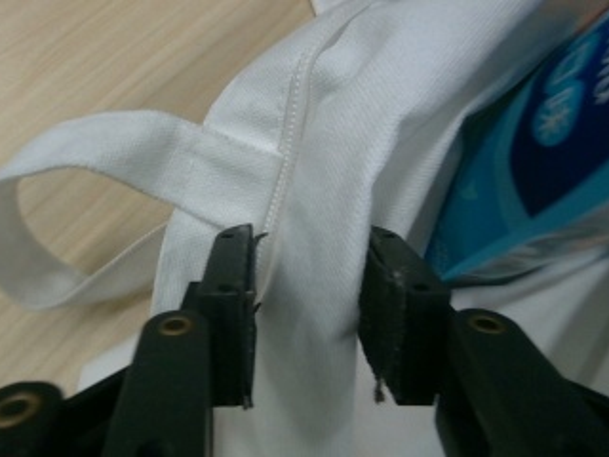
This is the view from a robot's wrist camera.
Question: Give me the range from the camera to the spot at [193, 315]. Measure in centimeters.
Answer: 7.2 cm

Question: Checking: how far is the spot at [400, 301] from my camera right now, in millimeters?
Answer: 78 mm

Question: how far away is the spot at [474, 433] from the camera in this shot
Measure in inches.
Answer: 2.6 in

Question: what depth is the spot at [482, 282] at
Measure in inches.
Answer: 7.1 in

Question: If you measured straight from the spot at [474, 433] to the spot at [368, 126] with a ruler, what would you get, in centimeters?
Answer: 7.0 cm

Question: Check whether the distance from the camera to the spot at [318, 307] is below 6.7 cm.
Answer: No

